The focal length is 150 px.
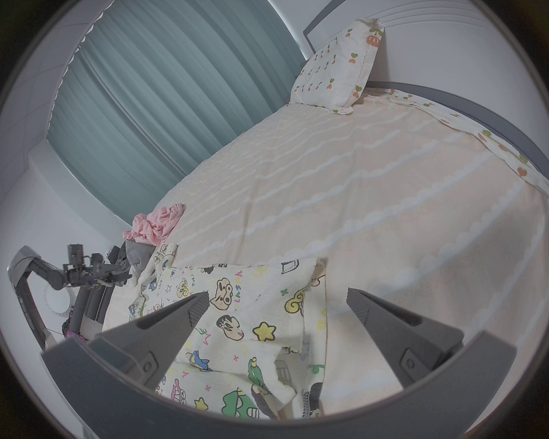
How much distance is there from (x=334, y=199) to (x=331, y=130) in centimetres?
25.5

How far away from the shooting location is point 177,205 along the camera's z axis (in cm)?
58.6

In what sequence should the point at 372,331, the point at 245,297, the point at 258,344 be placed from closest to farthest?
the point at 372,331 < the point at 258,344 < the point at 245,297

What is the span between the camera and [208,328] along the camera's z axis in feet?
0.565

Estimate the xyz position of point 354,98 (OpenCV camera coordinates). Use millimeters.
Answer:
(270, -409, 372)

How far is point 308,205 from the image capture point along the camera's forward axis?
0.226 metres

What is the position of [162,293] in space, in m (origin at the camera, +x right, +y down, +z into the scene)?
(-0.286, 0.189, 0.299)

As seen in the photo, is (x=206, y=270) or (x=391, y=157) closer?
(x=391, y=157)

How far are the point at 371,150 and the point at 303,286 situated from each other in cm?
25.4

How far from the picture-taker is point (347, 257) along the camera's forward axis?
152mm

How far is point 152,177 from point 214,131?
39.00 inches

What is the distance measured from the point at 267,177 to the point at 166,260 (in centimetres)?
37.1

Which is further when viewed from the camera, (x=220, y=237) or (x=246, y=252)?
(x=220, y=237)

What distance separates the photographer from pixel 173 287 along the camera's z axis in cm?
29.0

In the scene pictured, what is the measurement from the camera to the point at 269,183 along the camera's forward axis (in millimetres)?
330

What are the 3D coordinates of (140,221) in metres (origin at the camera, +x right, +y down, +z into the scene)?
(-0.588, 0.007, 0.513)

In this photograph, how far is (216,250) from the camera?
283mm

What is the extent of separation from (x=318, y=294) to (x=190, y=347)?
0.697ft

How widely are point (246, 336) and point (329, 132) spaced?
451 mm

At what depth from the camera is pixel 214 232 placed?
330 mm

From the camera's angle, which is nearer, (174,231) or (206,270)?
(206,270)

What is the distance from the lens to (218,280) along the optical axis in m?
0.230

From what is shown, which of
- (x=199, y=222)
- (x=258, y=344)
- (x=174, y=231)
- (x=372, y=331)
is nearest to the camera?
(x=372, y=331)
